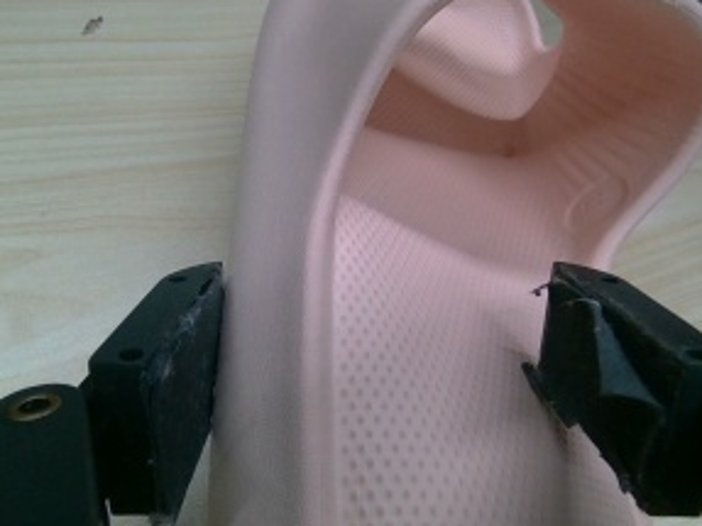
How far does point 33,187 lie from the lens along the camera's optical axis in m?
0.167

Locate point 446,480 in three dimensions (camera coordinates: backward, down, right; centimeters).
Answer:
(-8.7, 3.6, 1.6)

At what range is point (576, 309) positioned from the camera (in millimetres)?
89

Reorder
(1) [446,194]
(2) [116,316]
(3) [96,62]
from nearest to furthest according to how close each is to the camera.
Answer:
(2) [116,316] → (1) [446,194] → (3) [96,62]

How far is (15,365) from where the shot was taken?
0.130 m

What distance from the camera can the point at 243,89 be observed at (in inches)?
8.49

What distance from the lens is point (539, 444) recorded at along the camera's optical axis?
0.096 metres

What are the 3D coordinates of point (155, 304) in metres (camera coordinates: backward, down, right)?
(-0.082, 0.007, -0.031)

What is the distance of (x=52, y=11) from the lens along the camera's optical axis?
229 mm

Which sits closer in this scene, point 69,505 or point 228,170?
point 69,505

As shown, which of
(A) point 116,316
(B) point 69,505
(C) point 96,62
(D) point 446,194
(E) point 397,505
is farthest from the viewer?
(C) point 96,62

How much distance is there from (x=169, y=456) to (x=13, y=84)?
0.607ft

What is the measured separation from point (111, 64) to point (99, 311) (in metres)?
0.119

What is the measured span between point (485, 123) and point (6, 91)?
0.584 ft

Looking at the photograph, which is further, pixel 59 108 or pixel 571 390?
pixel 59 108

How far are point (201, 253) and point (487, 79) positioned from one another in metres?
0.125

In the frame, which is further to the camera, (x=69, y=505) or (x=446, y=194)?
(x=446, y=194)

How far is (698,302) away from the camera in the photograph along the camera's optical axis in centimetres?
18.1

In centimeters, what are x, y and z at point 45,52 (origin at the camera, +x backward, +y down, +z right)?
(-21.1, -8.4, -12.3)

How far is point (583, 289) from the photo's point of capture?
90 millimetres

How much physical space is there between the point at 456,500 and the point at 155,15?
0.785ft

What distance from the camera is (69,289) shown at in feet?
0.479

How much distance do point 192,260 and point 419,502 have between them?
0.103 m
